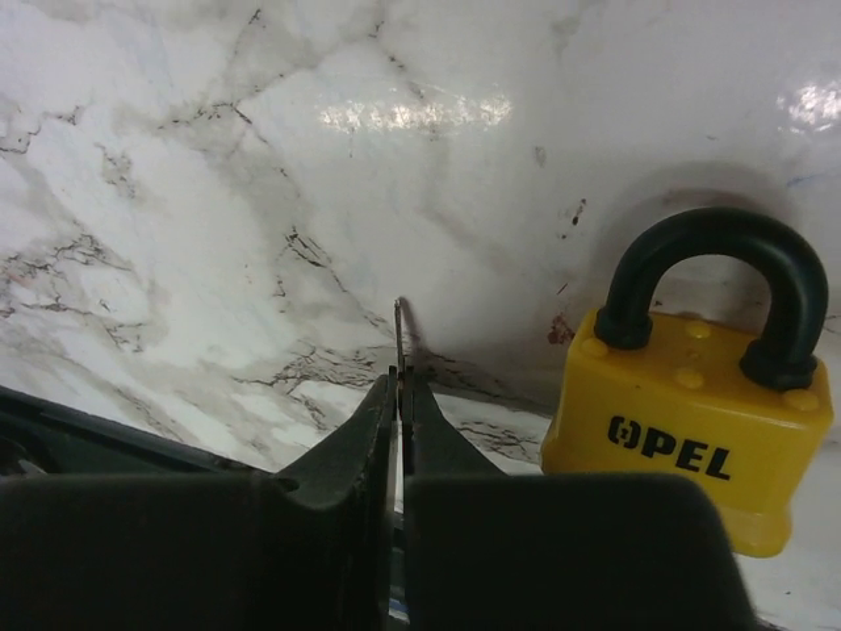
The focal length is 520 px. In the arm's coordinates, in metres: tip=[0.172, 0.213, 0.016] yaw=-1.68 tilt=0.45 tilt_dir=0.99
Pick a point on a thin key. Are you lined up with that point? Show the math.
Thin key: pixel (398, 326)
Going straight down, the gripper lands at: (410, 374)
Gap right in the picture ≈ -0.002 m
Gap up in the picture ≈ 0.020 m
Picture right, in the arm's axes = (cos(yaw), sin(yaw)) = (cos(-1.68), sin(-1.68)) = (-0.109, -0.994)
Picture up, in the arm's axes = (-sin(yaw), cos(yaw)) = (0.994, -0.109)
Move = gap right × picture right + gap up × picture up = -0.002 × (-0.109, -0.994) + 0.020 × (0.994, -0.109) = (0.020, 0.000) m
New position = tip + move = (0.172, 0.213) + (0.020, 0.000) = (0.192, 0.213) m
Distance to move = √(0.020² + 0.000²) = 0.02000 m
Lined up (within 0.02 m)? 0.02000 ≥ 0.02, so no
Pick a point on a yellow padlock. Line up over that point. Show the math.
Yellow padlock: pixel (683, 427)
Going straight down, the gripper lands at: (410, 374)
Gap right in the picture ≈ 0.066 m
Gap up in the picture ≈ 0.036 m (measured in the arm's xy plane; from this camera angle, the point appears below the landing spot)
Picture right, in the arm's axes = (cos(yaw), sin(yaw)) = (cos(-1.68), sin(-1.68)) = (-0.109, -0.994)
Picture up, in the arm's axes = (-sin(yaw), cos(yaw)) = (0.994, -0.109)
Move = gap right × picture right + gap up × picture up = 0.066 × (-0.109, -0.994) + 0.036 × (0.994, -0.109) = (0.029, -0.070) m
New position = tip + move = (0.172, 0.213) + (0.029, -0.070) = (0.201, 0.143) m
Distance to move = √(0.029² + (-0.070)²) = 0.076 m
Already lined up (within 0.02 m)? 0.076 ≥ 0.02, so no
